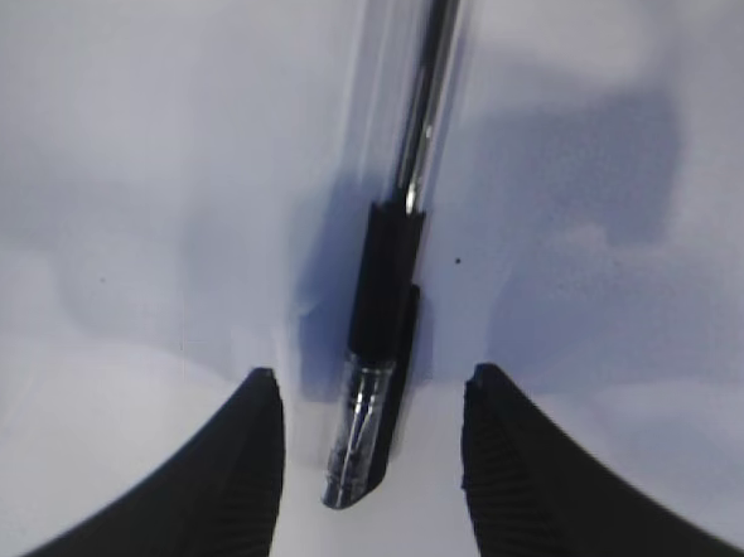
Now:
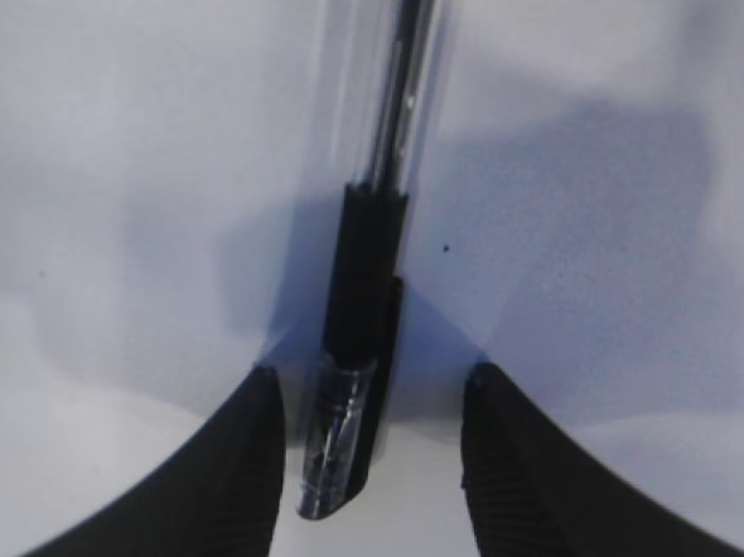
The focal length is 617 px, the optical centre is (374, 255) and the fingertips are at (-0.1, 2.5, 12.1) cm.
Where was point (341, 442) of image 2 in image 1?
[362, 436]
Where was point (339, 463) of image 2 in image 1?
[361, 455]
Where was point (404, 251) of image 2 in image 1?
[421, 261]
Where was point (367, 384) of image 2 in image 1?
[387, 383]
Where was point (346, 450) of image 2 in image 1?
[367, 443]
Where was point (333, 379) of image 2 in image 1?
[357, 377]
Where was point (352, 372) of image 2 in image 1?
[374, 370]
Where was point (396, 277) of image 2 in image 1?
[414, 286]
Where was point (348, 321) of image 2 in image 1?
[371, 323]
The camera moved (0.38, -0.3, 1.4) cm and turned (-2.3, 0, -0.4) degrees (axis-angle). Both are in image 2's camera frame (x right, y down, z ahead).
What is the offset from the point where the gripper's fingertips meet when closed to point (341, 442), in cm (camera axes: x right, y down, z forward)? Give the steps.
Match in image 1: (362, 436)
Lens distortion: small
Without the rotation = (362, 436) rotated by (2.3, 0, 0.4) degrees = (361, 409)
Disparity in y = 409 − 442 = -33 px
Pixels from centre = 409 − 255 = 154 px
Depth = (focal length × move down − pixels from centre × move ahead) ÷ disparity = (617 × (-0.3) − 154 × 1.4) ÷ (-33) = (-185.1 − 215.6) ÷ (-33) = -400.7 ÷ (-33) = 12.1 cm
Right of the camera = (x − centre x) × depth ÷ focal length = (341 − 374) × 12.1 ÷ 617 = -0.6 cm
Down from the camera = (y − centre y) × depth ÷ focal length = (442 − 255) × 12.1 ÷ 617 = 3.7 cm
Offset = (right, down, depth) − fingertips = (-0.6, 3.7, 12.1) − (-0.1, 2.5, 12.1) = (-0.5, 1.2, 0.0) cm
If I closed now, would that point be between the fingertips? maybe
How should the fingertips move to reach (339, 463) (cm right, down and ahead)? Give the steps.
Match in image 1: (361, 455)
Lens distortion: small
Without the rotation = (361, 455) rotated by (2.3, 0, 0.4) degrees = (360, 428)
Disparity in y = 428 − 463 = -35 px
Pixels from centre = 428 − 255 = 173 px
Depth = (focal length × move down − pixels from centre × move ahead) ÷ disparity = (617 × (-0.3) − 173 × 1.4) ÷ (-35) = (-185.1 − 242.2) ÷ (-35) = -427.3 ÷ (-35) = 12.2 cm
Right of the camera = (x − centre x) × depth ÷ focal length = (339 − 374) × 12.2 ÷ 617 = -0.7 cm
Down from the camera = (y − centre y) × depth ÷ focal length = (463 − 255) × 12.2 ÷ 617 = 4.1 cm
Offset = (right, down, depth) − fingertips = (-0.7, 4.1, 12.2) − (-0.1, 2.5, 12.1) = (-0.6, 1.6, 0.1) cm
If I closed now, would that point be between the fingertips? maybe
